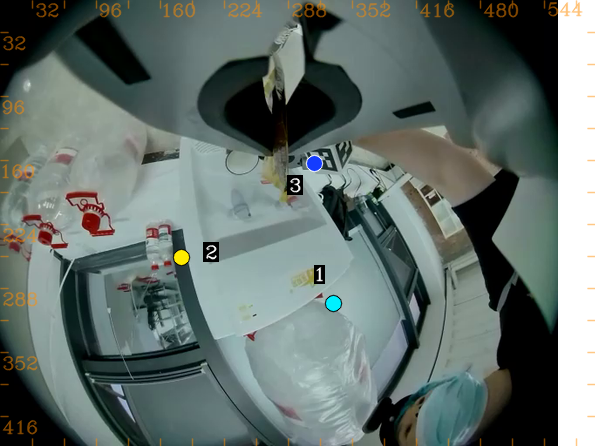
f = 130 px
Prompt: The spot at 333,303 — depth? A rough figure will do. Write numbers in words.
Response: Ninety-three centimetres.

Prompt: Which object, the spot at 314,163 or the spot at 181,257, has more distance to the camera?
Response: The spot at 181,257.

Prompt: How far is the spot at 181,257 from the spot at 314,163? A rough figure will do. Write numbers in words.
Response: Seventy-eight centimetres.

